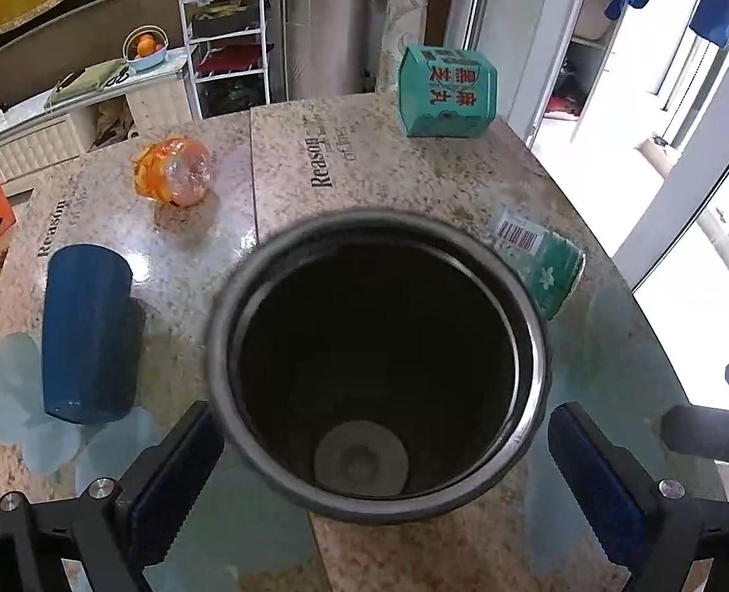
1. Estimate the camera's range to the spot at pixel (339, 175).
37.8 centimetres from the camera.
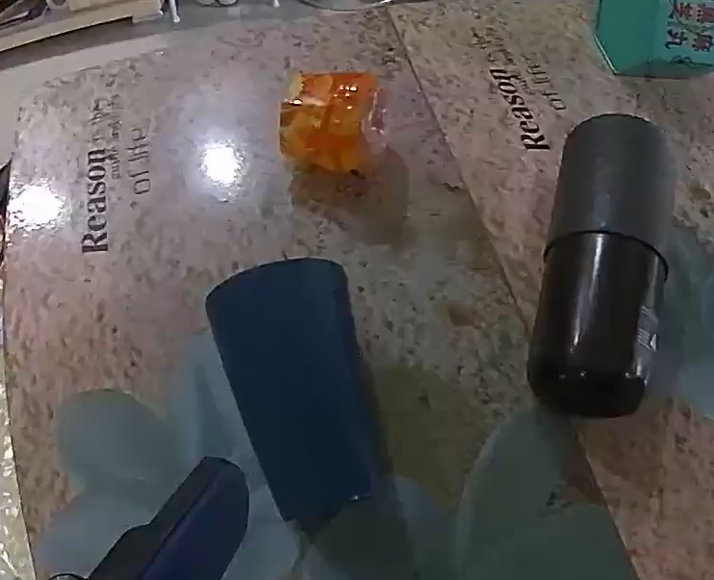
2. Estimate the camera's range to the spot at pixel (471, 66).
45.1 centimetres from the camera.
